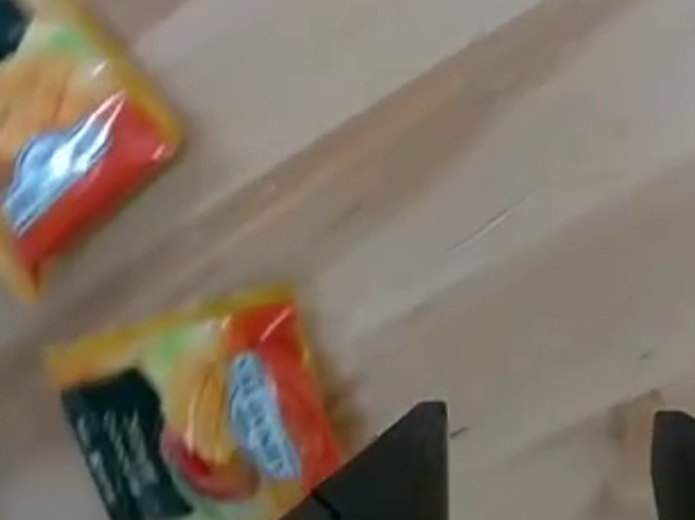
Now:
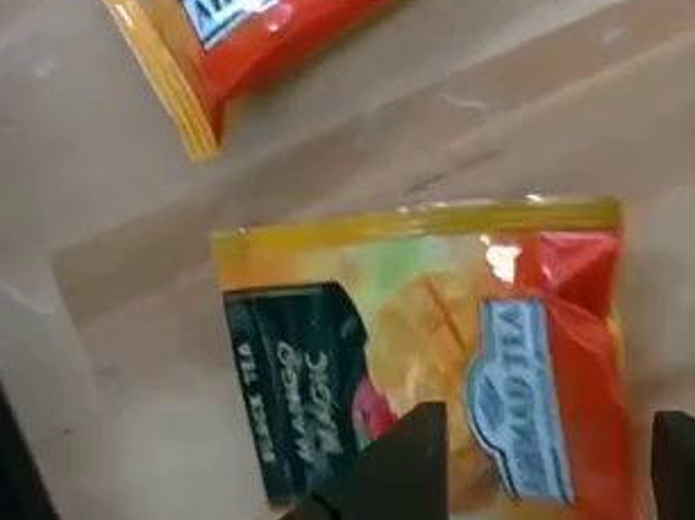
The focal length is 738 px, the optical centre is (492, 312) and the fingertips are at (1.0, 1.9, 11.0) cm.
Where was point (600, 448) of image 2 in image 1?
[310, 435]
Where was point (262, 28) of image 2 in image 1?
[55, 214]
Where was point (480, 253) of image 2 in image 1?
[219, 329]
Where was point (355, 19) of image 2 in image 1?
[117, 199]
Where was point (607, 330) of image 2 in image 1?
[301, 361]
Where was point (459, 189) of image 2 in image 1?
[202, 292]
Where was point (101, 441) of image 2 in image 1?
out of view
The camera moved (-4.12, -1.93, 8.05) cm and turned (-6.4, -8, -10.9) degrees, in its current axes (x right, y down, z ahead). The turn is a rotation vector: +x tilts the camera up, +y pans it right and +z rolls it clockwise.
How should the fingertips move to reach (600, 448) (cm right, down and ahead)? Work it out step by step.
Match in image 1: (310, 435)
Lens distortion: small
Without the rotation = (310, 435) rotated by (6.4, 8, 10.9) degrees = (406, 324)
Shift in x = 406 - 600 = -194 px
Pixels from centre = 406 - 492 = -86 px
Depth = (focal length * move right - pixels from centre * move ahead) / shift = (738 * (-4.12) - (-86) * 8.05) / (-194) = (-3040.56 - (-692.3)) / (-194) = -2348.26 / (-194) = 12.1 cm
Right of the camera = (x - centre x) * depth / focal length = (600 - 492) * 12.1 / 738 = 1.8 cm
Down from the camera = (y - centre y) * depth / focal length = (448 - 312) * 12.1 / 738 = 2.2 cm
From the fingertips = (right, down, depth) - fingertips = (1.8, 2.2, 12.1) - (1.0, 1.9, 11.0) = (0.8, 0.3, 1.1) cm
Between the fingers? maybe
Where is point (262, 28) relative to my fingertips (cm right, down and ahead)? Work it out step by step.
Match in image 1: (55, 214)
Lens distortion: too large to triangulate
Depth by eye ~ 12.6 cm
Right of the camera = (x - centre x) * depth / focal length = (262 - 492) * 12.6 / 738 = -3.9 cm
Down from the camera = (y - centre y) * depth / focal length = (28 - 312) * 12.6 / 738 = -4.8 cm
From the fingertips = (right, down, depth) - fingertips = (-3.9, -4.8, 12.6) - (1.0, 1.9, 11.0) = (-4.9, -6.7, 1.6) cm
Between the fingers? no
